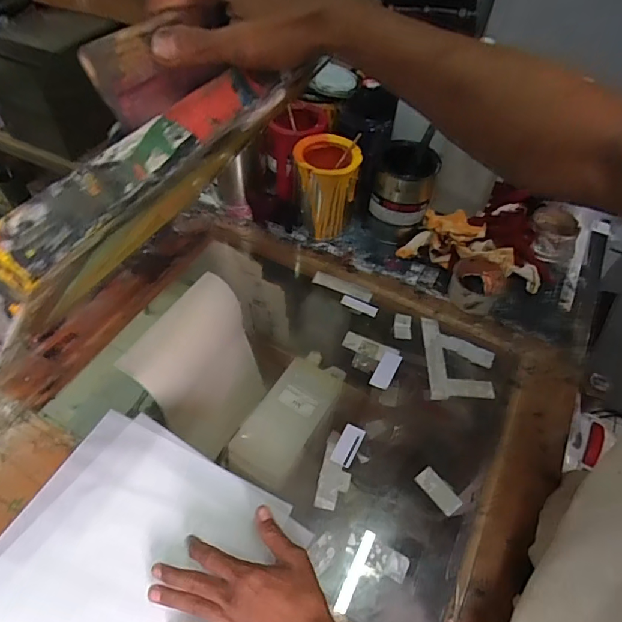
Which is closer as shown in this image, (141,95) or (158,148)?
(158,148)

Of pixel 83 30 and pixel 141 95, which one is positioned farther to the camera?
pixel 83 30

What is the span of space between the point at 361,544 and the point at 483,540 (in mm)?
141

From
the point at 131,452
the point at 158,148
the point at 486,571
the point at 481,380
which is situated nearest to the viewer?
the point at 158,148

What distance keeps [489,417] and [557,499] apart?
0.464 feet

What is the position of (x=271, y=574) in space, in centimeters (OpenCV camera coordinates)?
(-3.7, 24.9, 42.8)

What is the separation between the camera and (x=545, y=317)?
71.9 cm

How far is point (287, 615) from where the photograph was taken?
0.408 metres

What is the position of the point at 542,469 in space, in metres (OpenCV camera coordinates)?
(0.292, 0.201, 0.572)

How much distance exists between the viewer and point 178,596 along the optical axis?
17.64 inches

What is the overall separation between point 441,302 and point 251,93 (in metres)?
0.510

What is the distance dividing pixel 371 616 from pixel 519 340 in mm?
434

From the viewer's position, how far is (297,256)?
79.1 centimetres

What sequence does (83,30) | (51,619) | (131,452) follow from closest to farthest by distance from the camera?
(51,619) → (131,452) → (83,30)

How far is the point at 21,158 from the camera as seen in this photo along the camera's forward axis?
1.393 m

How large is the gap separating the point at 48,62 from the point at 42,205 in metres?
1.168

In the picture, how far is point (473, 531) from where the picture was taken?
0.523m

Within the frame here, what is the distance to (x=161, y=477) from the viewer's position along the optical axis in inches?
21.35

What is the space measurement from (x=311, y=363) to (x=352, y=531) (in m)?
0.285

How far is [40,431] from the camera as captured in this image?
0.567 m

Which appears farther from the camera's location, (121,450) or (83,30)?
(83,30)

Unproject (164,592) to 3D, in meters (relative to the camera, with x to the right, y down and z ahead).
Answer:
(-0.147, 0.281, 0.453)

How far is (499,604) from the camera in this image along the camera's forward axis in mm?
481
